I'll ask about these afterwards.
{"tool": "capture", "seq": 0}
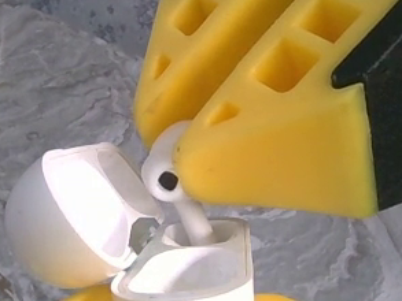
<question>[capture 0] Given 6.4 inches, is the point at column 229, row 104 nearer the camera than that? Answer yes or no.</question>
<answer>Yes.</answer>
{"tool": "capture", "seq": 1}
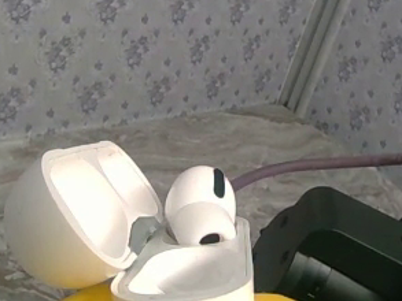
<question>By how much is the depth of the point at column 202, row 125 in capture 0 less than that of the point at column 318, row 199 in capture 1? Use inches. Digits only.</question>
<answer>5.8</answer>
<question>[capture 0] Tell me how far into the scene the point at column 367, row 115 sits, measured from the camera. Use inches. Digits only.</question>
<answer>3.4</answer>
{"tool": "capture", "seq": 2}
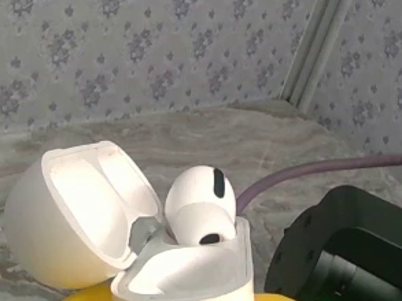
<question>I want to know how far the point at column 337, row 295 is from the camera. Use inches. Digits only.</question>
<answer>9.3</answer>
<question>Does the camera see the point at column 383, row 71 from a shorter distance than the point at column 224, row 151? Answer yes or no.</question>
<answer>No.</answer>
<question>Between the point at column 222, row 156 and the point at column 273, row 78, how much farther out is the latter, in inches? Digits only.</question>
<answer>9.0</answer>
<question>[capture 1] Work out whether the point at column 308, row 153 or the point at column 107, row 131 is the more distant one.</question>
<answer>point at column 308, row 153</answer>
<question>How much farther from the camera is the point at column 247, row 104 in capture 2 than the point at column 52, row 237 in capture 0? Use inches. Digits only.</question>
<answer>32.3</answer>
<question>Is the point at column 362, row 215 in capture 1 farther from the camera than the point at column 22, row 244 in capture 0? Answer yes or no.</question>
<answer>Yes.</answer>
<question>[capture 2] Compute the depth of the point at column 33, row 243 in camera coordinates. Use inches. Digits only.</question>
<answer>3.3</answer>
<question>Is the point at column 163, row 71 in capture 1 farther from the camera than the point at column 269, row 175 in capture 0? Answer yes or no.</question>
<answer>Yes.</answer>
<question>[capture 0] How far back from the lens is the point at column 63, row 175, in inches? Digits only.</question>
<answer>3.5</answer>
